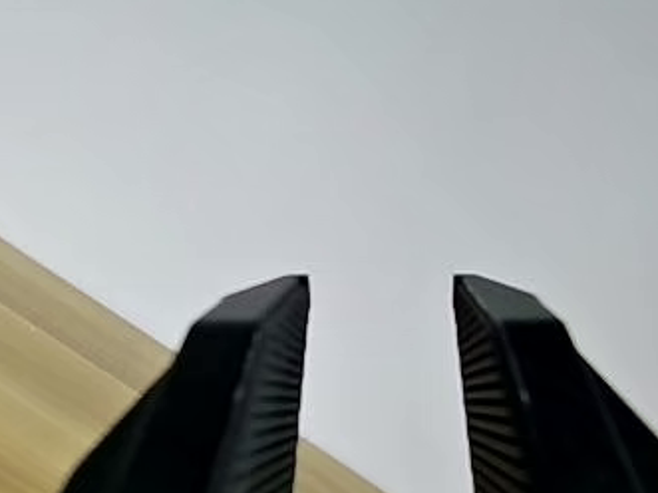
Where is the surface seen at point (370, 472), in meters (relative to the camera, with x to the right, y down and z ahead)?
(0.046, 0.248, 0.663)

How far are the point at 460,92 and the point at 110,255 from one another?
0.403m

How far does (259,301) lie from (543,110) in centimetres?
61.9

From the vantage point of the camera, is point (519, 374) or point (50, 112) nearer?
point (519, 374)

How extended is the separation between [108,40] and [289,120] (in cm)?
19.6

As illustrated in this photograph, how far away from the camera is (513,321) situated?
0.072 metres

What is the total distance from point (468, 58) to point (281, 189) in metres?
0.236

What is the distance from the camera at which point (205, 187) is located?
0.624 meters

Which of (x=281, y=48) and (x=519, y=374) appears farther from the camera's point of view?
(x=281, y=48)

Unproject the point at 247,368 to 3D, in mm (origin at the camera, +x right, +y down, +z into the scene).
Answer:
(-9, 14, 67)

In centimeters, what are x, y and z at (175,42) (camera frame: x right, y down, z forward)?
(-15.4, -20.5, 60.5)

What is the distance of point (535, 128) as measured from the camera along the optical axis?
2.081 feet

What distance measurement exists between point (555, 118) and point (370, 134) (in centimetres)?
19.3

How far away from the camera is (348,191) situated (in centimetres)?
63.1

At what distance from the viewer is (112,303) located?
2.114 feet

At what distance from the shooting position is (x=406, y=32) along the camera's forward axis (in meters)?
0.619

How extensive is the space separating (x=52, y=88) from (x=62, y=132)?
1.73 inches

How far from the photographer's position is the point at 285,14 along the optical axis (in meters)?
0.609

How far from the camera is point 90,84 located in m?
0.606

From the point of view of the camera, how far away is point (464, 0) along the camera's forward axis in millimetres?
621

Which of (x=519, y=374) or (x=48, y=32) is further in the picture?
(x=48, y=32)
